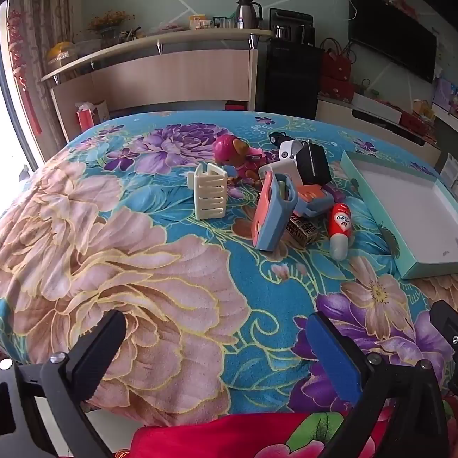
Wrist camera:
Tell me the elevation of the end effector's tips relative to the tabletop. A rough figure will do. ~34 millimetres
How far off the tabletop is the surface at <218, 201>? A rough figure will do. ~21 millimetres
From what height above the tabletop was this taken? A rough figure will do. ~160 millimetres
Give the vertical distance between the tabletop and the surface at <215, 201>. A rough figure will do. ~22 millimetres
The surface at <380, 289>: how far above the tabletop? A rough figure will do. ~0 millimetres
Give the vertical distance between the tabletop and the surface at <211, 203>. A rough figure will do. ~20 millimetres
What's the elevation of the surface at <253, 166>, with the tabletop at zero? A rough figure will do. ~21 millimetres
